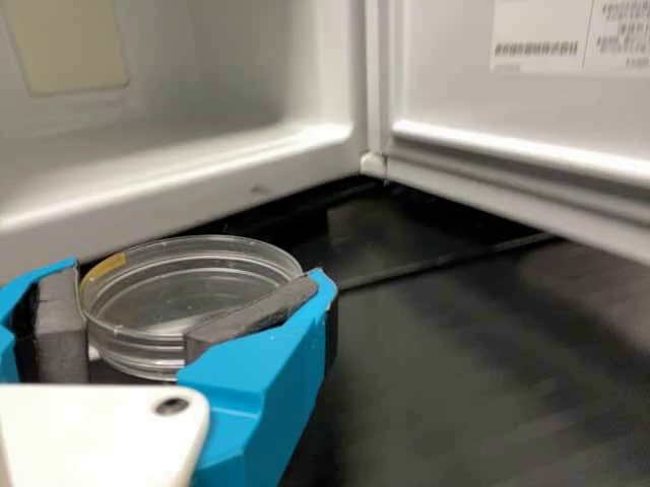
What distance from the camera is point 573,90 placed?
9.03 inches

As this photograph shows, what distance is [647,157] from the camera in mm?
208

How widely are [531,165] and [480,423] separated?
146 millimetres

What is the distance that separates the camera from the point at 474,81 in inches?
11.04

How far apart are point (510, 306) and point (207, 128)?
0.33 metres

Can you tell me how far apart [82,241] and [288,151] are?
161 millimetres

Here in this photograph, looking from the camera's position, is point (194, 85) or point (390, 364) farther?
point (194, 85)

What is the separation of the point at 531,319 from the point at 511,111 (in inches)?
4.67

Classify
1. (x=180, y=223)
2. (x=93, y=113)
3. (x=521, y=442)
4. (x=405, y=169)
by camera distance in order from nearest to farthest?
(x=521, y=442)
(x=180, y=223)
(x=405, y=169)
(x=93, y=113)

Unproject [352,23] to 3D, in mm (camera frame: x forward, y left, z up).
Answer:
(352, -24, 166)

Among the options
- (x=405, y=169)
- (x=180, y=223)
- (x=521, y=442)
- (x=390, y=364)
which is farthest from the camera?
(x=405, y=169)

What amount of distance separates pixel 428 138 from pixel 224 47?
0.29 metres

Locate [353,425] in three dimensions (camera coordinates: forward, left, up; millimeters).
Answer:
(200, -14, -81)

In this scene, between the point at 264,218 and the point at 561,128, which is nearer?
the point at 561,128

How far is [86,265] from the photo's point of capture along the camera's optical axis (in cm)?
28.6

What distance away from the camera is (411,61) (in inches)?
12.64

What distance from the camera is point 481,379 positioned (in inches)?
8.55

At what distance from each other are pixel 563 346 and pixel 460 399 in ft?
0.22

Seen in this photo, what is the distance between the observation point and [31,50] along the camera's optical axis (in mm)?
452

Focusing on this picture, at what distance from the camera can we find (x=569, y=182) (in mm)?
243

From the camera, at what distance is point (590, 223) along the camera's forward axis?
0.791 ft

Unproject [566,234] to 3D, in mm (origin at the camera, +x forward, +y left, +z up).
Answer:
(256, -136, 3)

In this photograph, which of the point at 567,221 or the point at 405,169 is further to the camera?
the point at 405,169
